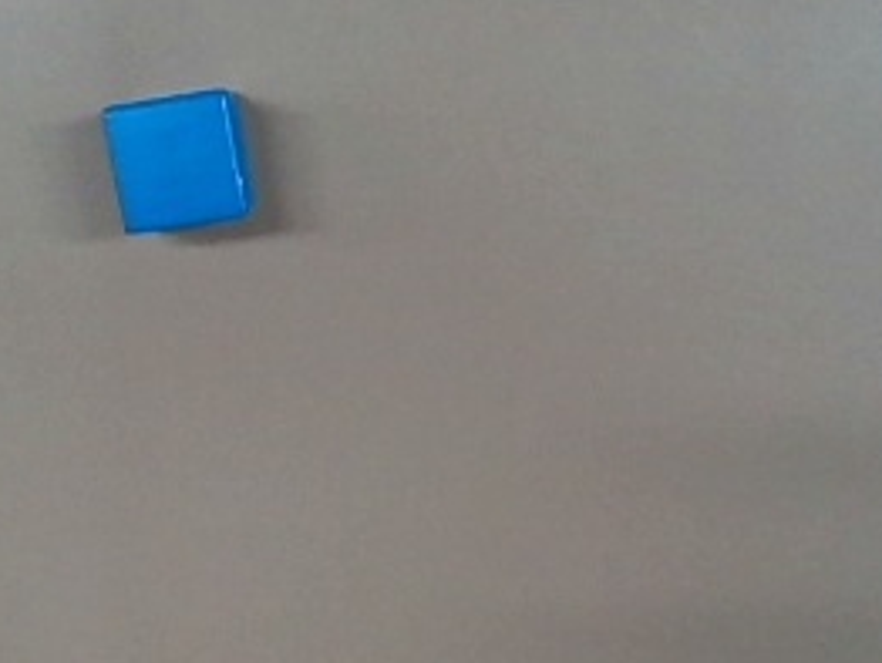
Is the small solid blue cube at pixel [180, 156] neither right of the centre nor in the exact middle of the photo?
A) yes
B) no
A)
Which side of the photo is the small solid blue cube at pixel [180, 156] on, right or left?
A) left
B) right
A)
